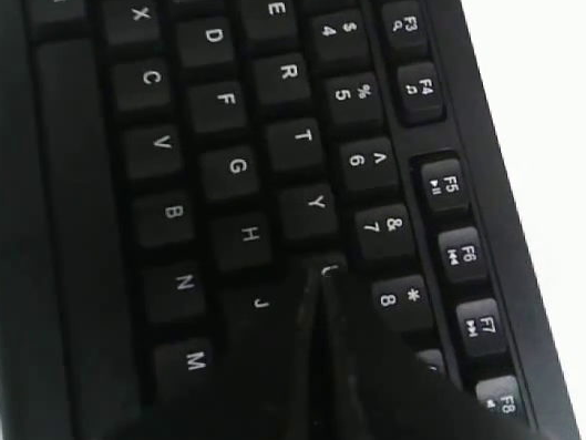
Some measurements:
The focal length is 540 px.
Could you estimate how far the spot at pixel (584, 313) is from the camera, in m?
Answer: approx. 0.159 meters
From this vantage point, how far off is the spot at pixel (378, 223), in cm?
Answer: approx. 14.6 centimeters
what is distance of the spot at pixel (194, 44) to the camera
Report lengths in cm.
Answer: approx. 15.1 centimeters
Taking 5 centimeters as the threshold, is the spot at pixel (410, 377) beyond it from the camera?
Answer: yes
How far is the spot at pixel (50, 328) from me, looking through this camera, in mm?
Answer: approx. 144 millimeters
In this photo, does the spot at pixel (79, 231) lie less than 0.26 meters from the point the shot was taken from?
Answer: yes
